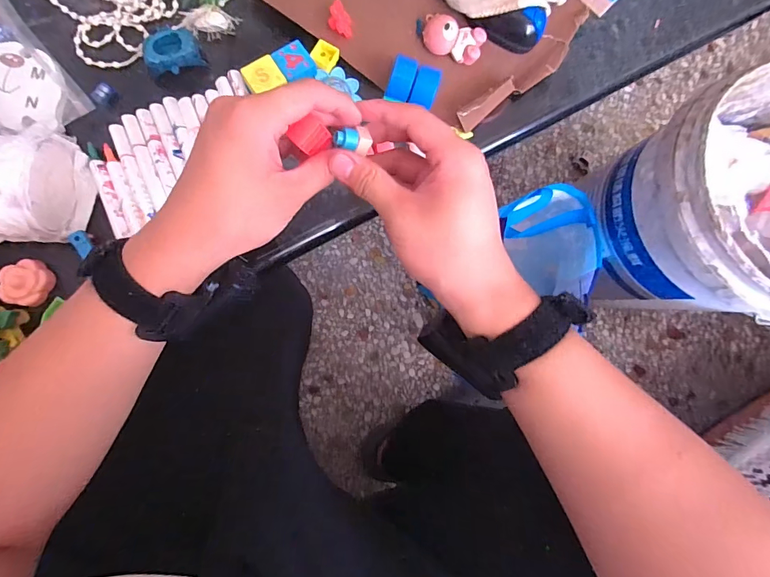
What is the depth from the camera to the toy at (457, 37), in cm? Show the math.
Edge pixels: (420, 25), (481, 51)
Physical span across the line of sight ≈ 6.2 cm
Span in pixels = sqrt((481 - 420)^2 + (51 - 25)^2) = 66 px
Focal length ≈ 400 px
Distance from the camera = focal length * physical span / span in pixels = 400 * 6.2 / 66 = 37.6 cm
